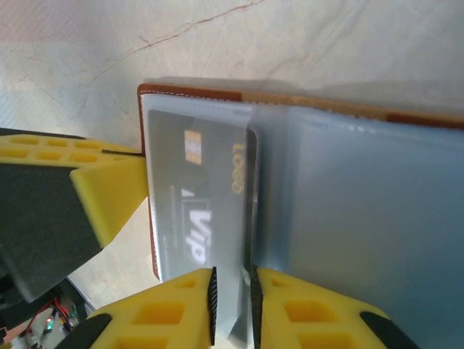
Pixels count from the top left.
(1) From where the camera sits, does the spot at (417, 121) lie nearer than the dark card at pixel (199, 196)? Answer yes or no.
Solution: yes
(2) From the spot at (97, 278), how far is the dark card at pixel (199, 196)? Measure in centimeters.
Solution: 21.4
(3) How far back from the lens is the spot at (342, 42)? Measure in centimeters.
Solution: 6.8
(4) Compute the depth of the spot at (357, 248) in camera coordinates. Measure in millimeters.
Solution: 76
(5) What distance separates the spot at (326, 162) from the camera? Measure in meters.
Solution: 0.075
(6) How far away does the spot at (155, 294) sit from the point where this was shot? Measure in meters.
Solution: 0.072
